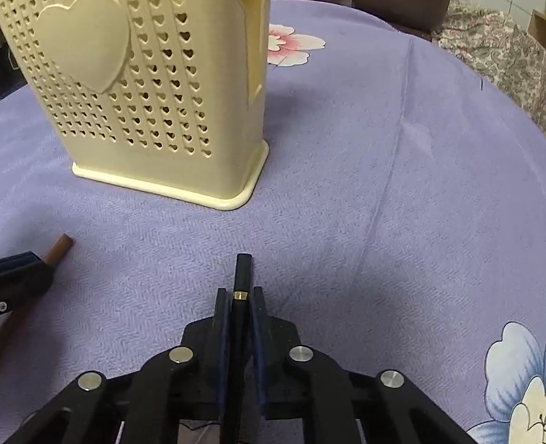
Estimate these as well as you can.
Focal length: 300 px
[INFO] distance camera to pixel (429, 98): 24.7 centimeters
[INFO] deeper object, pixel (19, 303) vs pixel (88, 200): pixel (88, 200)
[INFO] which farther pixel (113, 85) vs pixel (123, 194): pixel (123, 194)
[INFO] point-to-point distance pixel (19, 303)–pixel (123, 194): 9.1 centimeters
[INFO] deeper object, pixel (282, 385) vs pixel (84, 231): pixel (84, 231)
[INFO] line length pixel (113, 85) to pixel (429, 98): 27.3 centimeters
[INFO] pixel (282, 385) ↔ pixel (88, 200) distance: 15.9 centimeters
